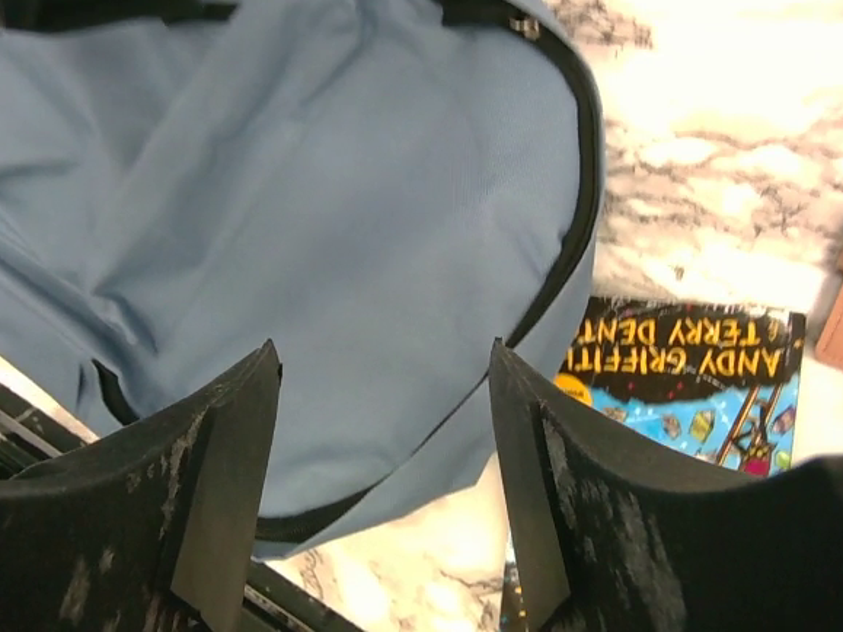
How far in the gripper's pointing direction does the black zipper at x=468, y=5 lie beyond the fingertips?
About 20.5 cm.
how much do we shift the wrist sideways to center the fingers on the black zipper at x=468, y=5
Right by 3.8 cm.
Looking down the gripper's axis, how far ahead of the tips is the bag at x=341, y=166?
About 16.6 cm.
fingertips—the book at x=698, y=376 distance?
About 19.8 cm.
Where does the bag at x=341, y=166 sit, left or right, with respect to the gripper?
Left.
